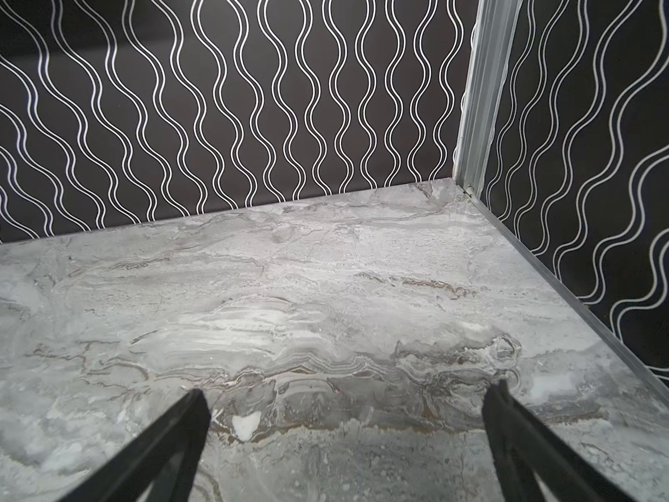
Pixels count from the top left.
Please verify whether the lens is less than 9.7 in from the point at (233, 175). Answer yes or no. no
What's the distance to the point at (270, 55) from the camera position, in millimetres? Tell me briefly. The estimated depth of the point at (270, 55) from the camera is 378 mm.
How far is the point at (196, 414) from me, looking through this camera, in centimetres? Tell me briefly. Along the camera's viewing axis, the point at (196, 414) is 9.1 cm out.
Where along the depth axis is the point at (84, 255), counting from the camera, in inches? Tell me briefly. The point at (84, 255) appears at a camera distance of 15.6 in.
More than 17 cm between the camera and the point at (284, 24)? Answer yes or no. yes
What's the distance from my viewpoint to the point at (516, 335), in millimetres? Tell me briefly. The camera is separated from the point at (516, 335) by 238 mm.
